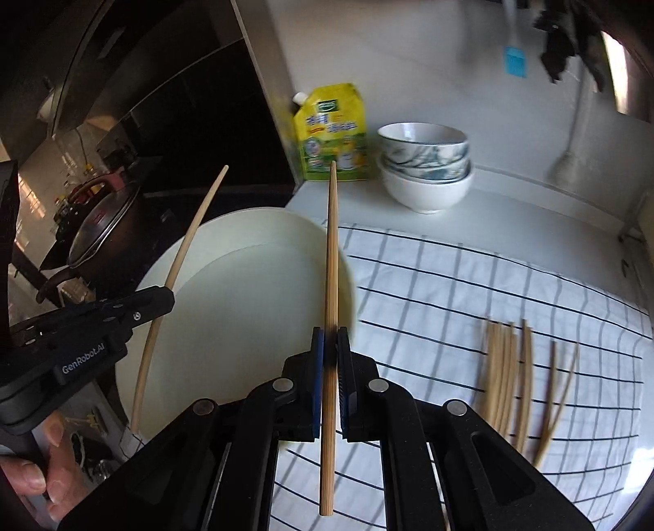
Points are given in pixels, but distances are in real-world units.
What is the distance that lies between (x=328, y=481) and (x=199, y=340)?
232 millimetres

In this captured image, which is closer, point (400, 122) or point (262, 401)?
point (262, 401)

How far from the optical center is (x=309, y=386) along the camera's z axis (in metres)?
0.079

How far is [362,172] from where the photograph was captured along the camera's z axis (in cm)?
40.7

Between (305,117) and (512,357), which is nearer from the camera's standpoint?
(512,357)

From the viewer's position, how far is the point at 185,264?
31.3 centimetres

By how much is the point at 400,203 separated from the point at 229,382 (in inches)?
12.31

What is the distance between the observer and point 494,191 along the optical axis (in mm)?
341

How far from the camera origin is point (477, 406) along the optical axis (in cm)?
18.6

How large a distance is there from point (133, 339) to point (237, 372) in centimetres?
15.5

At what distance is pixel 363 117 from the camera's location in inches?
13.37

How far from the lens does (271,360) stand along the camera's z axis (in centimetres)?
23.5

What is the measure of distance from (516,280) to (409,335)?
5.80 inches

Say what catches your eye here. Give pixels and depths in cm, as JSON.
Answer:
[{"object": "yellow-green pouch", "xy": [331, 135], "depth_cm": 37.8}, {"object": "checked cloth", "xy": [429, 294], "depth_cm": 26.4}]

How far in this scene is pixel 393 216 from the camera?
0.354m

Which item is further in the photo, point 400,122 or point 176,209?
point 176,209

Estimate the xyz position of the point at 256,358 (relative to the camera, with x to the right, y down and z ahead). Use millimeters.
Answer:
(-73, 81, 239)

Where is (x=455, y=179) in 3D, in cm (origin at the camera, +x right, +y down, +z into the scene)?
(15.6, -12.1, 26.2)
